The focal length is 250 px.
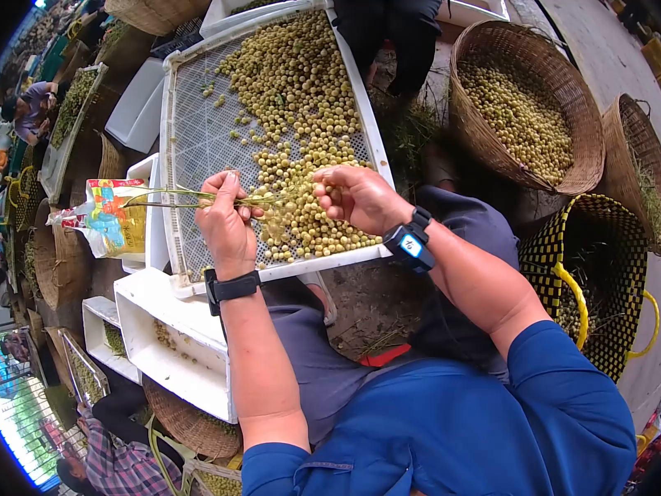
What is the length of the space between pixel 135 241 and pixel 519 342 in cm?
102.9

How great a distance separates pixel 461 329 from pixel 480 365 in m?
0.076

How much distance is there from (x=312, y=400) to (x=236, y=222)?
0.325 m

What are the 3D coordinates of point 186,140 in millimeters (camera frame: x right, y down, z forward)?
(-423, -309, 604)

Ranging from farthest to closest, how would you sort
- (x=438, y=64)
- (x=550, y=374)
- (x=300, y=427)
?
(x=438, y=64)
(x=300, y=427)
(x=550, y=374)

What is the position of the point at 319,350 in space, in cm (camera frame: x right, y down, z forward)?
(-2.2, 18.8, 43.8)

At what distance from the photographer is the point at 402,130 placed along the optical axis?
0.692 meters

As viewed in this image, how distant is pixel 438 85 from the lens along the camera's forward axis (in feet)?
2.674

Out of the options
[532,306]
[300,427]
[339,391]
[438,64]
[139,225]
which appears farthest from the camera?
[438,64]

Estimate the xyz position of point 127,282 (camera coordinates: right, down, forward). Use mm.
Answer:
(-576, 101, 544)

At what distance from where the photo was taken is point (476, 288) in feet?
0.969

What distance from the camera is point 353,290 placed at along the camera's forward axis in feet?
2.849

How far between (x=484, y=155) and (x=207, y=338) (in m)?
0.831

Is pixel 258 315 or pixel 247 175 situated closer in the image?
pixel 258 315

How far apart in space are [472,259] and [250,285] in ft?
0.947

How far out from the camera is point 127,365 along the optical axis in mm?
847

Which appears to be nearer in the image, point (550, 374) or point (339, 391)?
point (550, 374)

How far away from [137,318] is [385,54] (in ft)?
4.611

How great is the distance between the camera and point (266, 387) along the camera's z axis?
0.987 ft

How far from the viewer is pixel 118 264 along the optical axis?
90.9 centimetres

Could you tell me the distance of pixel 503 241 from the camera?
33.8 cm

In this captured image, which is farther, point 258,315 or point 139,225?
point 139,225

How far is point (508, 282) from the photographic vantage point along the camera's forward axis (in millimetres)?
278
